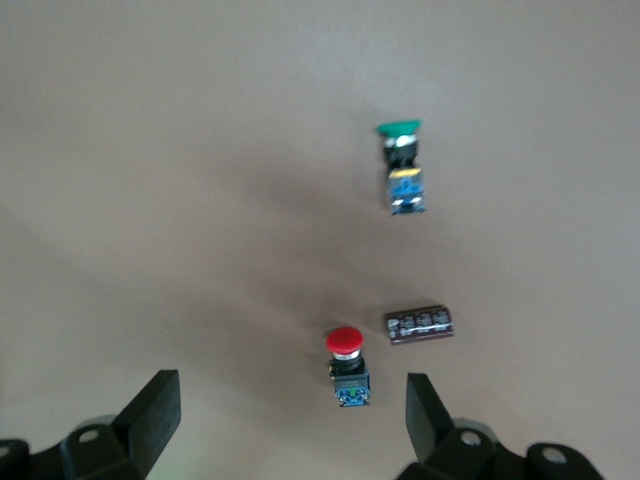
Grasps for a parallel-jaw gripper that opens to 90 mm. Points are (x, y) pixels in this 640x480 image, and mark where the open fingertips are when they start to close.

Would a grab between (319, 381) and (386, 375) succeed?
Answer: Yes

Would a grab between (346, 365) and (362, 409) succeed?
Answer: No

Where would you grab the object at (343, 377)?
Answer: [[320, 365], [377, 360]]

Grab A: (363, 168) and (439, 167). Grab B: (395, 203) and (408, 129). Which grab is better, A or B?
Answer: A

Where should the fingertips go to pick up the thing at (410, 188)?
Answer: [[374, 169], [428, 164]]

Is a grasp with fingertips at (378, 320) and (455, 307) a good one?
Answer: Yes

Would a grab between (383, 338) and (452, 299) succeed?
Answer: Yes

